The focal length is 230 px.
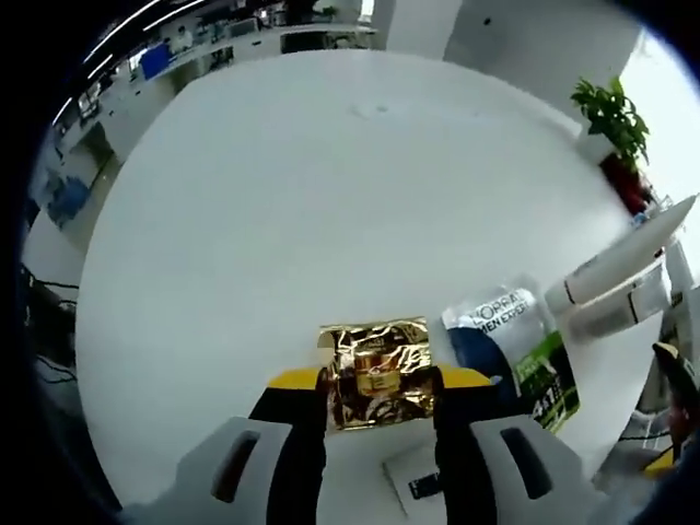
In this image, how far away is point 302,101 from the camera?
28.0 centimetres

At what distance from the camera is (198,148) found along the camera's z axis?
214 mm

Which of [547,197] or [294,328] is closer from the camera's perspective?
[294,328]

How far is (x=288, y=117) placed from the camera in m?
0.25

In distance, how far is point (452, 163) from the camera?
24.6 cm

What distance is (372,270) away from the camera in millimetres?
171

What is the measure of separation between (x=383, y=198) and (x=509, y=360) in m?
0.17

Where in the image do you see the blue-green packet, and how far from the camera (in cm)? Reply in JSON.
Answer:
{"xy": [514, 350], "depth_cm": 15.3}

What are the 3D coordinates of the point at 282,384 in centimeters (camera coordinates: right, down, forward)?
(-3.7, 4.7, 8.2)

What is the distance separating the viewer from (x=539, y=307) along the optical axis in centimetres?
17.5

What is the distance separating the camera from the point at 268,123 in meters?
0.24

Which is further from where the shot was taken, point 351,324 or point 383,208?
point 383,208

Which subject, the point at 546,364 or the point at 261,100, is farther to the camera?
the point at 261,100

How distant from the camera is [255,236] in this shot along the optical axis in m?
0.17

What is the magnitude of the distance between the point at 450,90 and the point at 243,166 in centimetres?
48.6

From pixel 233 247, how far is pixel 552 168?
523 millimetres

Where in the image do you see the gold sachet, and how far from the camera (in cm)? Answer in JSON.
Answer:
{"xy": [377, 374], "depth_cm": 12.1}

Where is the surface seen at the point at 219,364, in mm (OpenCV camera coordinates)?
(-106, 65, 124)
